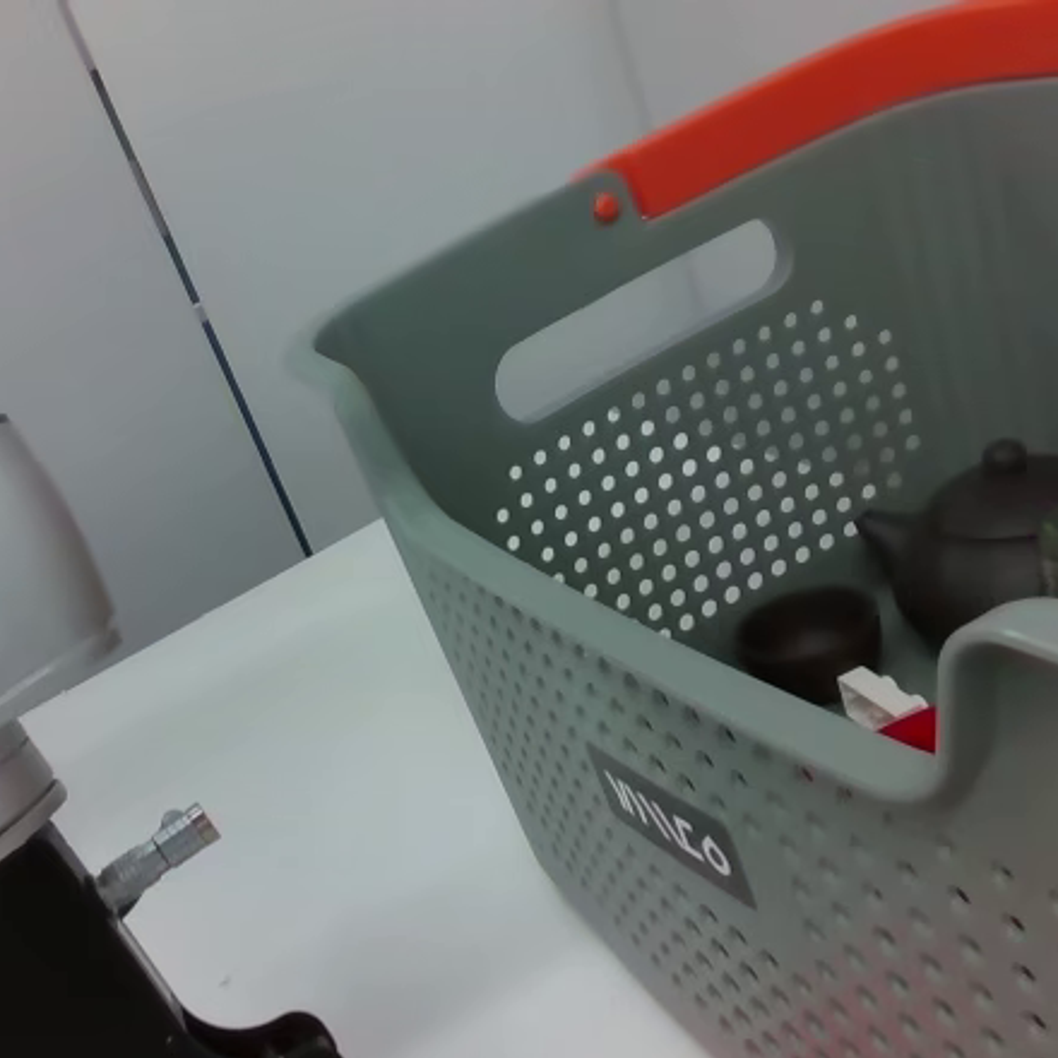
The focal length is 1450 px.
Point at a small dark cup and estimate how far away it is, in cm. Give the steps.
Pixel: (806, 643)
Opposite edges: (736, 645), (881, 645)
Size in the image = 881 − 736 = 145 px
Real size ≈ 4.8 cm
Distance from the camera = focal length × real size / size in the image = 1450 × 4.8 / 145 = 48.0 cm
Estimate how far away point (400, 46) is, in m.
0.835
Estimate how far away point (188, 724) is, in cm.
67.0
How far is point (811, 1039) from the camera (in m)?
0.304
